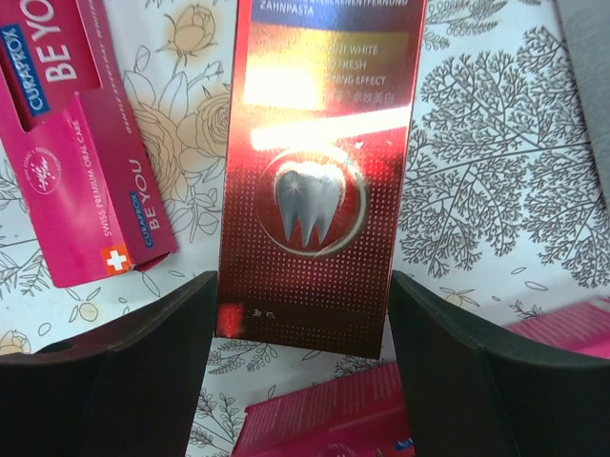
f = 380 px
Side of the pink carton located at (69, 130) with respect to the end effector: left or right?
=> To line up with the pink carton located at (69, 130), the gripper must shift left.
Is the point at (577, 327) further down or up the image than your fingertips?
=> In the image, the point at (577, 327) appears further down.
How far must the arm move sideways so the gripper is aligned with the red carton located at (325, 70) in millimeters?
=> The arm's lateral step to align the jaws with the red carton located at (325, 70) is 7 mm to the right.
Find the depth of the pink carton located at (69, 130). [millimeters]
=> The camera is separated from the pink carton located at (69, 130) by 126 mm.
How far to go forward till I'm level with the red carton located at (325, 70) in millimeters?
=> The along-axis distance from the fingertips to the red carton located at (325, 70) works out to 28 mm.
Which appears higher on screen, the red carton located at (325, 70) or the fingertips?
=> In the camera image, the red carton located at (325, 70) appears higher than the fingertips.
